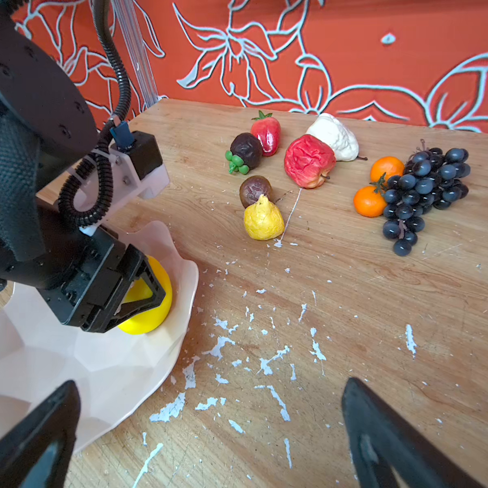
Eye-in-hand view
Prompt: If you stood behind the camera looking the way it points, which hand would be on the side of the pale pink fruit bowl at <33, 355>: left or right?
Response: left

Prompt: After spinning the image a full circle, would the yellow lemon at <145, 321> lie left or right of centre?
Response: left

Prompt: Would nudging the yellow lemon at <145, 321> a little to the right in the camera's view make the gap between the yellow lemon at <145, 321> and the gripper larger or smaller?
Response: smaller

